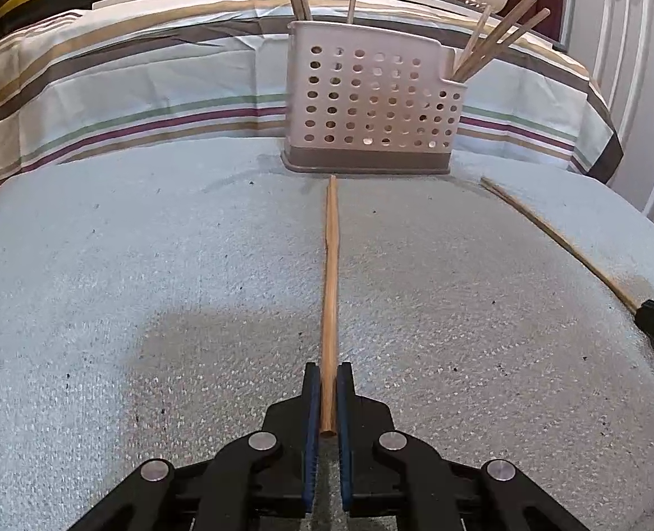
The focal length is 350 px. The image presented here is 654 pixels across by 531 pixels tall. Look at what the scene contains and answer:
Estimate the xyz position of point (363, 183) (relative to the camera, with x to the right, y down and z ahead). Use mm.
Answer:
(34, -77, 316)

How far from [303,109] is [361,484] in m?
0.306

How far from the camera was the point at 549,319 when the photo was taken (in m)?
0.183

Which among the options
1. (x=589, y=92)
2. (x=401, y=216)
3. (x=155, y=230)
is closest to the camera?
(x=155, y=230)

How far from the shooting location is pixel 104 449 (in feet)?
0.330

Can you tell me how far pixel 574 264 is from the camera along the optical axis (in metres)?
0.241

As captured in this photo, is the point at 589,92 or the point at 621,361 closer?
the point at 621,361

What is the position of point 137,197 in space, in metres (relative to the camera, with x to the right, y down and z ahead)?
(-0.165, -0.062, 0.268)

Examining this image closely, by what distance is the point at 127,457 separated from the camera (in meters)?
0.101

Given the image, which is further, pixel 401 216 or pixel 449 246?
pixel 401 216

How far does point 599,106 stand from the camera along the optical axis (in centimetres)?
49.5

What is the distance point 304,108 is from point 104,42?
0.376 m

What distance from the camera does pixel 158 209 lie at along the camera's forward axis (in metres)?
0.252

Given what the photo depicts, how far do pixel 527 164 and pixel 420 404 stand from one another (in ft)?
1.622

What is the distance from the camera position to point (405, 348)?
0.523ft

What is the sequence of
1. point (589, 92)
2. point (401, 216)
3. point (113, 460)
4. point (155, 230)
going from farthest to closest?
1. point (589, 92)
2. point (401, 216)
3. point (155, 230)
4. point (113, 460)

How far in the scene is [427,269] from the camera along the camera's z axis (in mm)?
212

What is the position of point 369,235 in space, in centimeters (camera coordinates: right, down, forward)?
(3.0, -2.1, 23.9)

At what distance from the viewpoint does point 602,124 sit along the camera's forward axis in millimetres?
509

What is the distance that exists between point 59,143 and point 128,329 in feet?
1.611

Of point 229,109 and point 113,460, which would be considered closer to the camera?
point 113,460

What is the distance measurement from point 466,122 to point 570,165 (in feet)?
0.956

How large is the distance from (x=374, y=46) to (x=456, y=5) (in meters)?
0.404
